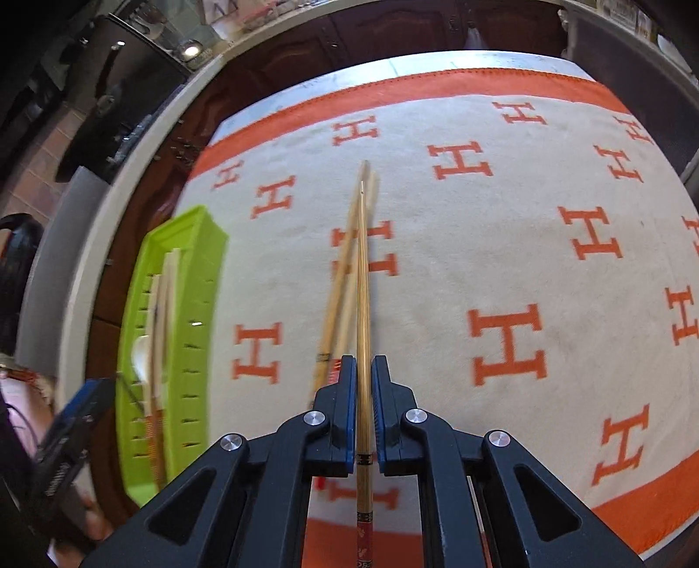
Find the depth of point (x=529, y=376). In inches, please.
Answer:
5.1 inches
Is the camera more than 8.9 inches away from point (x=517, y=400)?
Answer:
No
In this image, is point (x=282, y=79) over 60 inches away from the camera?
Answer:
No
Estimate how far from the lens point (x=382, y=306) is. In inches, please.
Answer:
6.8 inches
